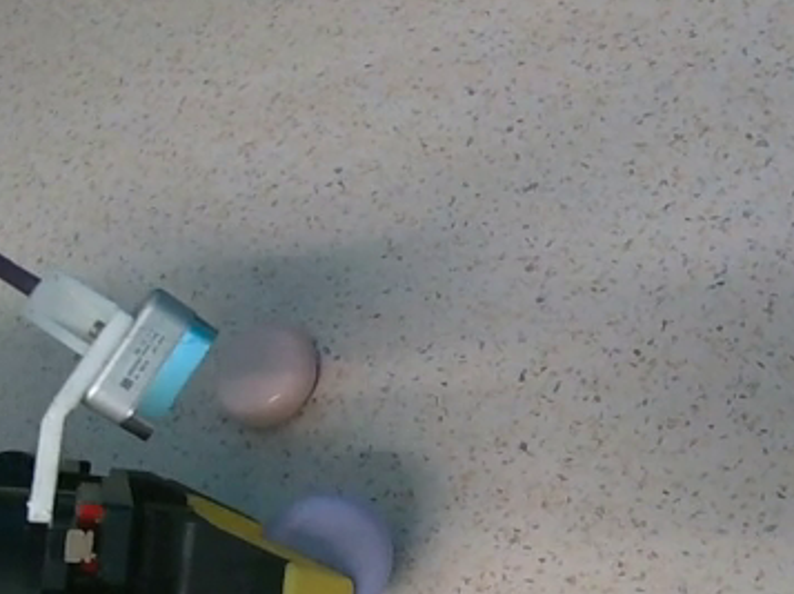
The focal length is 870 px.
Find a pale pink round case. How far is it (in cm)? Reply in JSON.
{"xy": [270, 372], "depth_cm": 38.8}
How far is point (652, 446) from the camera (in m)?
0.332
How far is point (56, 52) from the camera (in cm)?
59.0
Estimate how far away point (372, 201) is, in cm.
43.2
